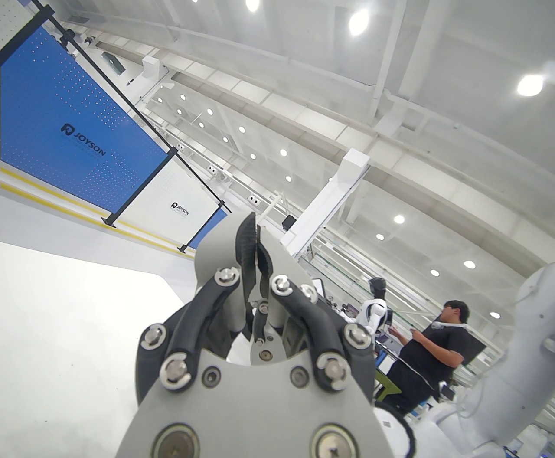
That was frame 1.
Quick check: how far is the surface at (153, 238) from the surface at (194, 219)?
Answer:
2.4 feet
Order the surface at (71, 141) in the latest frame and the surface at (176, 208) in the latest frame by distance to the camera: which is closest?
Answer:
the surface at (71, 141) in the latest frame
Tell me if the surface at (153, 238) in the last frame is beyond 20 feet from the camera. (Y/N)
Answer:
N
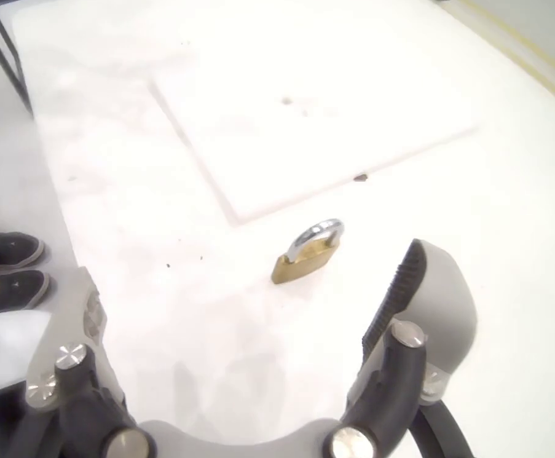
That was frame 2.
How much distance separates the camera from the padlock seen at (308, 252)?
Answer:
0.6 feet
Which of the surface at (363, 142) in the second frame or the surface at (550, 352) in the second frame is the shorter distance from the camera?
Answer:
the surface at (550, 352) in the second frame
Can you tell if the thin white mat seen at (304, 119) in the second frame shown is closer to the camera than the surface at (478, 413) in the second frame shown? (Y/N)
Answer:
N
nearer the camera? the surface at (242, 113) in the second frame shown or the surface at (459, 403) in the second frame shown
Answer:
the surface at (459, 403) in the second frame shown
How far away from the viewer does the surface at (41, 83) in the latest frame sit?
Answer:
0.9 feet
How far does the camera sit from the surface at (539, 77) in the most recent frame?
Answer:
5.3 feet
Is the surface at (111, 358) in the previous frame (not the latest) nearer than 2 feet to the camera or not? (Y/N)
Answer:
Y
